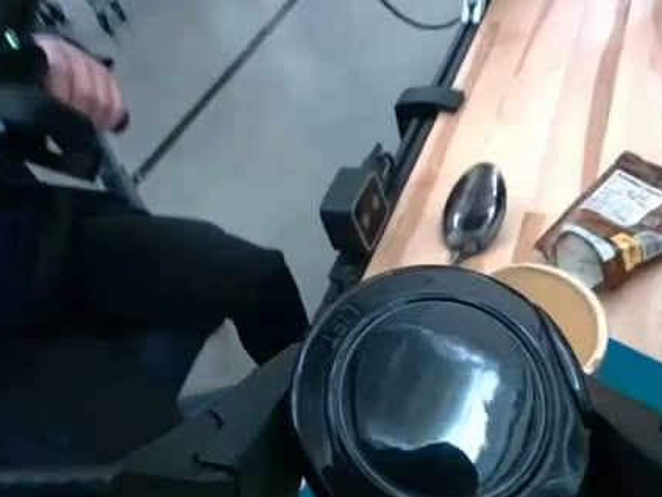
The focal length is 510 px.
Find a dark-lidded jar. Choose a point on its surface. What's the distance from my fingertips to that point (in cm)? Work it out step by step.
Where the fingertips would meet: at (420, 370), depth ≈ 10.9 cm
Dark-lidded jar: at (442, 408), depth ≈ 7.4 cm
Forward = object depth - fingertip depth = 7.4 - 10.9 = -3.5 cm
Right of the fingertips ≈ 0.0 cm
Down from the fingertips ≈ 0.0 cm
Straight-line distance = √(forward² + right² + down²) = √((-3.5)² + 0.0² + 0.0²) = 3.5 cm
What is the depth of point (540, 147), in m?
0.407
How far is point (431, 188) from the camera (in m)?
0.405
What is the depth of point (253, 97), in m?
2.131
